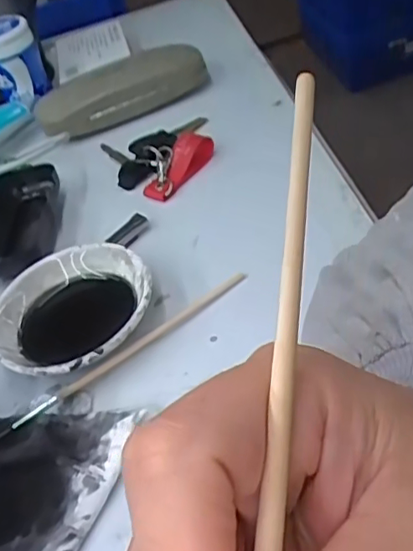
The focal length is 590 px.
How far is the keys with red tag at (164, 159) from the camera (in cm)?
45.8
